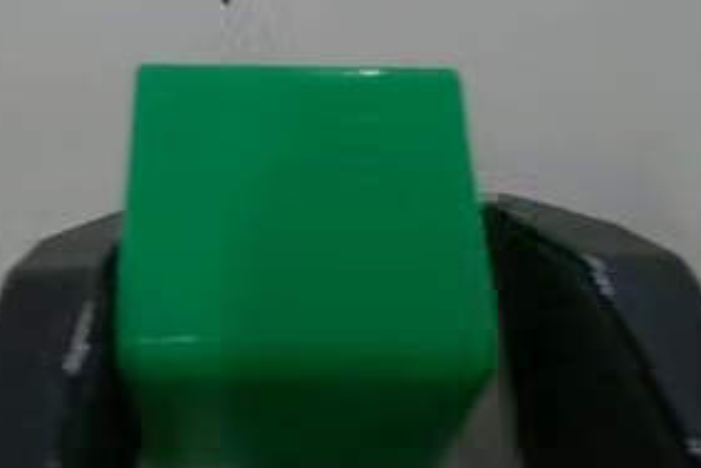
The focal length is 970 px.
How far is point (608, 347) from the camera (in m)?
0.070
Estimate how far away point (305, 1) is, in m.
0.127
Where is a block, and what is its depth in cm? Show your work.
Pixel: (305, 293)
Edges: (117, 269), (489, 269)
Apparent size = 489 - 117 = 372 px
True size ≈ 2.8 cm
Depth = focal length × true size / apparent size = 970 × 2.8 / 372 = 7.3 cm
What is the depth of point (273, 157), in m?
0.081
